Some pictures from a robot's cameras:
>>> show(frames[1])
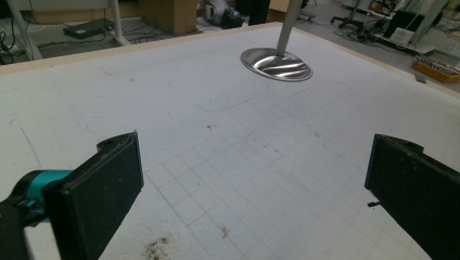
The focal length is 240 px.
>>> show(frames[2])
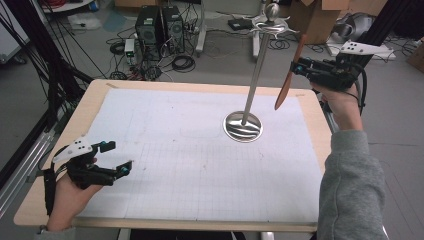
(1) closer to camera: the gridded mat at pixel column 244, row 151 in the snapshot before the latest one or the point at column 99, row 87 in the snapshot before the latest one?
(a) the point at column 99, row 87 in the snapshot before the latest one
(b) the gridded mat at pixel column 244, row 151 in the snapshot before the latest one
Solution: b
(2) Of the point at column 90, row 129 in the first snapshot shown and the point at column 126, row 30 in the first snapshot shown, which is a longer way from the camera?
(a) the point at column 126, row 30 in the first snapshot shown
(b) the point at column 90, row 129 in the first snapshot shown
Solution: a
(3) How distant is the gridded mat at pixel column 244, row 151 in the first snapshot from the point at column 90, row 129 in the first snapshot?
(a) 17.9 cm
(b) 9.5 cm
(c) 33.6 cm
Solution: a
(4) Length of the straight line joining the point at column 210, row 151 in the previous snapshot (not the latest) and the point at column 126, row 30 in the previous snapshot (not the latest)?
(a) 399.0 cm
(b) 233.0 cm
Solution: b
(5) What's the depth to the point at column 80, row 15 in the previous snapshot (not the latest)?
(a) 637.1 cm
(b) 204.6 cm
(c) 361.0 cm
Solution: b
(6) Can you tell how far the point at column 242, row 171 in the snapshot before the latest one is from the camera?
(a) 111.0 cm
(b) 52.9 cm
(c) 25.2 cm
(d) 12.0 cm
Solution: c
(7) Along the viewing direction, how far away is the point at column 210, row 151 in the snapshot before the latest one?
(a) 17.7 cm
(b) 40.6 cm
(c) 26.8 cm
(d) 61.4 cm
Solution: c
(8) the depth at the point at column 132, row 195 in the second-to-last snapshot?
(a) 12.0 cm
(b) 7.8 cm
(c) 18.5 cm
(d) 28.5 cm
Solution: b
